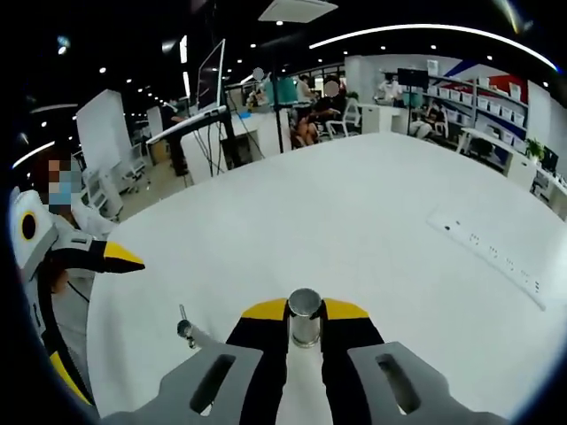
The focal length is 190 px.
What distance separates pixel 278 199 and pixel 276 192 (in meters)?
0.03

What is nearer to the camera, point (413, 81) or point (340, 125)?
point (340, 125)

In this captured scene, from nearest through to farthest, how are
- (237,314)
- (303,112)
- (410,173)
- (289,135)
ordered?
(237,314), (410,173), (289,135), (303,112)

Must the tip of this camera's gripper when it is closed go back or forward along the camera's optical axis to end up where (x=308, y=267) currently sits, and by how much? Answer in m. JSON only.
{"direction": "forward", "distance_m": 0.077}

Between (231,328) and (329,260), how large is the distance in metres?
0.13

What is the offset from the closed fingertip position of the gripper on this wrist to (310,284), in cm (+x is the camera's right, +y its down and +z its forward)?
(1.1, 0.9, 5.8)

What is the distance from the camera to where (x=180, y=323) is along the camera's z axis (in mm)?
88

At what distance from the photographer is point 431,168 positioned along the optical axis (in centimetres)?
39.9

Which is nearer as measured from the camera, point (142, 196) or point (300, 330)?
point (300, 330)

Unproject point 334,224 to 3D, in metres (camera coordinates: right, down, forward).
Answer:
(0.054, 0.012, 0.259)

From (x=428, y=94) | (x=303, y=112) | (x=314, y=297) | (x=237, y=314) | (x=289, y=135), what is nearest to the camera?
(x=314, y=297)

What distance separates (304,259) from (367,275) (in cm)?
7.3

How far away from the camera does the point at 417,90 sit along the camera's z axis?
3116 mm

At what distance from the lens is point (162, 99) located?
3.12m

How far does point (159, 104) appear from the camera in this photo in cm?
313.8

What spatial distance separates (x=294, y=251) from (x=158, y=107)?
209.61 inches

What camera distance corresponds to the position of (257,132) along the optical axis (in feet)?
6.11

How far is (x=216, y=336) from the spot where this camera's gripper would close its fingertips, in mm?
96

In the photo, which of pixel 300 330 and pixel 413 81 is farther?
pixel 413 81

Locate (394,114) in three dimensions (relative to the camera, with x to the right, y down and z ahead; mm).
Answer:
(1847, -1888, 2779)

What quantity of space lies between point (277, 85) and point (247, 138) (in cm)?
72.8

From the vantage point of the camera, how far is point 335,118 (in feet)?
6.66

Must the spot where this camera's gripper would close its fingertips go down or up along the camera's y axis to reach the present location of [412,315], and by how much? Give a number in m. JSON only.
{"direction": "down", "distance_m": 0.033}

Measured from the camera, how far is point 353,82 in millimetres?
4070

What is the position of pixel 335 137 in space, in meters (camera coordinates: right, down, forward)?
(0.483, -0.951, 2.115)

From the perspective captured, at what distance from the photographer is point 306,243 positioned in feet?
0.77

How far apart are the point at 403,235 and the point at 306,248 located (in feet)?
0.44
